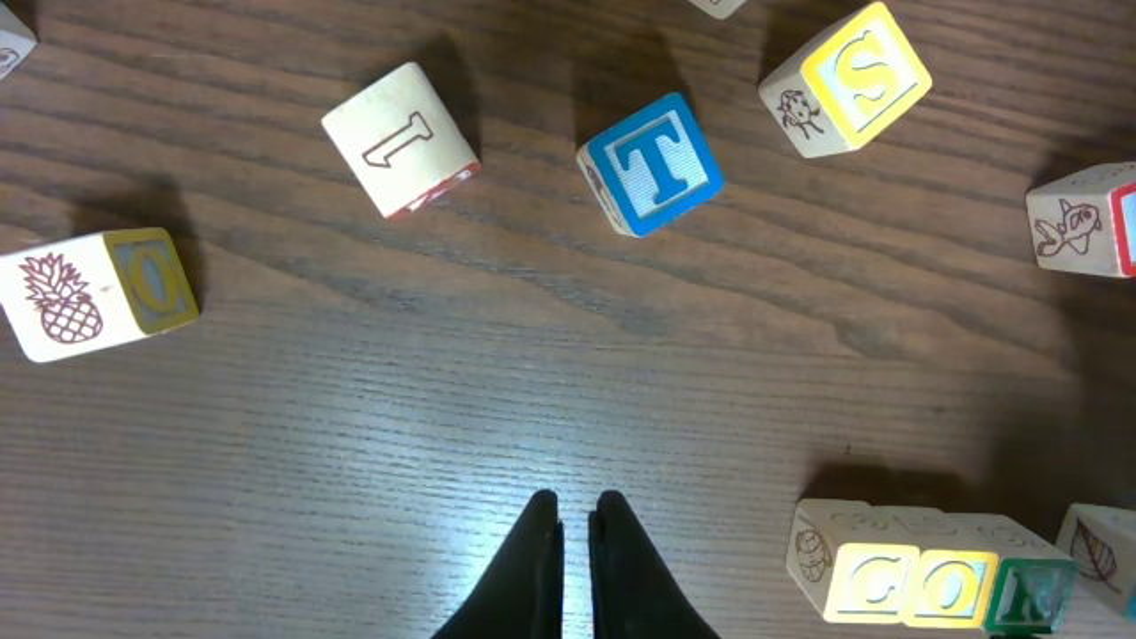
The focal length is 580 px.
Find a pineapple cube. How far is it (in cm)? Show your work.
Location: (98, 288)
Endpoints: (81, 237), (109, 347)
Apparent span = √((109 - 81)² + (347 - 237)²) = 114 px
Actual span ≈ 3.0 cm
Distance from the camera = focal length · actual span / apparent span = 580 · 3.0 / 114 = 15.3 cm
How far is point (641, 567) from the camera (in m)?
0.068
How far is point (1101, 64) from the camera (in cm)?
19.6
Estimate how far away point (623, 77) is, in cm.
18.3
